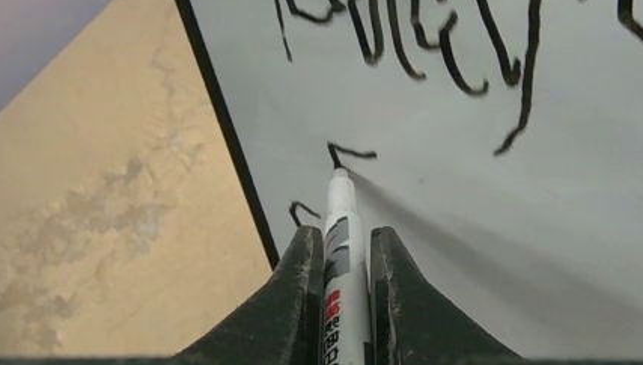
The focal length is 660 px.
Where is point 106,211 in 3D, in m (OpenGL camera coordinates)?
(-0.140, -0.019, -0.434)

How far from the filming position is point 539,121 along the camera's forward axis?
15.4 cm

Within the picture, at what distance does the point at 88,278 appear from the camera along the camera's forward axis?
1.350 feet

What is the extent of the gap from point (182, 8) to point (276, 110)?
0.042 meters

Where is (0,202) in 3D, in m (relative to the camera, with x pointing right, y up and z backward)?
(-0.235, -0.015, -0.493)

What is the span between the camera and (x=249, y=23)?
0.189 m

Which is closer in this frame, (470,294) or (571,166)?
(571,166)

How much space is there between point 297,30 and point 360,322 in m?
0.094

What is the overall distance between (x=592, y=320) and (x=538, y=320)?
0.017 m

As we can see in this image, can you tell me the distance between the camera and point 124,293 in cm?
39.2

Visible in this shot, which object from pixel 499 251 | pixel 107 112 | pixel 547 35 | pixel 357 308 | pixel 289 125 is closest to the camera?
pixel 357 308

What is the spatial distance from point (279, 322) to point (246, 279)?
0.254 meters

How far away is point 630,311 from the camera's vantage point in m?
0.170

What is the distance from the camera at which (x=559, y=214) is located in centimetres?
16.5

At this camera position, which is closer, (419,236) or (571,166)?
(571,166)

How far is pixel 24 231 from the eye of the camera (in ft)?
1.522

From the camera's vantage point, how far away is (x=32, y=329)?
41.2 cm

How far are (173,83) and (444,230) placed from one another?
0.322 metres

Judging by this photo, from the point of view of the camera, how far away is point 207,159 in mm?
416

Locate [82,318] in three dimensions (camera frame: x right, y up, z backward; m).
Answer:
(-0.142, -0.081, -0.397)

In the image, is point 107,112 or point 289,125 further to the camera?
point 107,112

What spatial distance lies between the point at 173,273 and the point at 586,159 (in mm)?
279

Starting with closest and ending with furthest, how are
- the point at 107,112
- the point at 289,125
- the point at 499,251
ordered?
the point at 499,251, the point at 289,125, the point at 107,112
